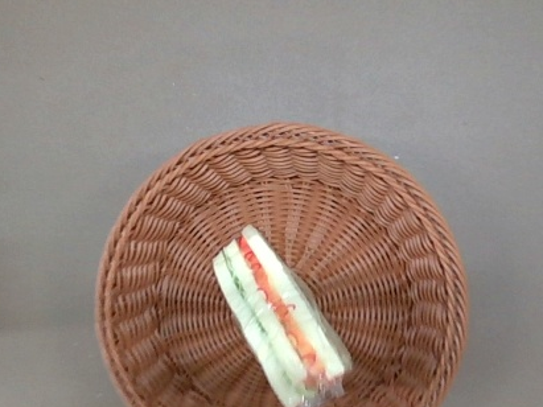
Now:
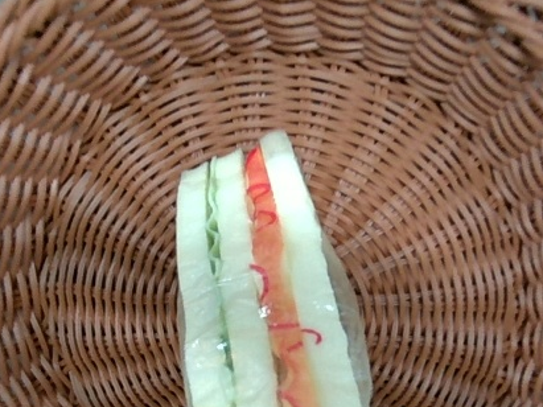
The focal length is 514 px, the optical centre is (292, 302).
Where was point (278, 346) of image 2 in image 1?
[279, 316]
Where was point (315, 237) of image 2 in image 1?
[280, 267]
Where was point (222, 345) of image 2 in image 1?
[257, 324]
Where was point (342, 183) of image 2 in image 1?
[287, 234]
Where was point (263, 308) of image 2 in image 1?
[268, 304]
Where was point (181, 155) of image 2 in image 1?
[207, 250]
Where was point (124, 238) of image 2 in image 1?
[194, 299]
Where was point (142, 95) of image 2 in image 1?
[179, 230]
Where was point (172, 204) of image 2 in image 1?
[210, 274]
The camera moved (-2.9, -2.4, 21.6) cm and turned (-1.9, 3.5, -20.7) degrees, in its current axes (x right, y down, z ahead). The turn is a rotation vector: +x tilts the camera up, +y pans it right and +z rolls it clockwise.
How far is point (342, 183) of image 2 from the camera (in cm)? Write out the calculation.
Same point in image 1: (287, 234)
Lens distortion: small
With the camera's turn undone = (287, 234) rotated by (1.9, -3.5, 20.7) degrees = (284, 214)
Disparity in x = 284 - 342 = -58 px
Pixels from centre = 284 - 292 = -8 px
Depth = (focal length * move right - pixels from centre * move ahead) / disparity = (514 * (-2.9) - (-8) * 21.6) / (-58) = (-1490.6 - (-172.8)) / (-58) = -1317.8 / (-58) = 22.7 cm
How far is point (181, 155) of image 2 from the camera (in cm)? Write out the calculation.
Same point in image 1: (207, 250)
Lens distortion: small
With the camera's turn undone = (207, 250) rotated by (1.9, -3.5, 20.7) degrees = (202, 200)
Disparity in y = 200 - 155 = 45 px
Pixels from centre = 200 - 302 = -102 px
Depth = (focal length * move down - pixels from centre * move ahead) / disparity = (514 * (-2.4) - (-102) * 21.6) / 45 = (-1233.6 - (-2203.2)) / 45 = 969.6 / 45 = 21.5 cm
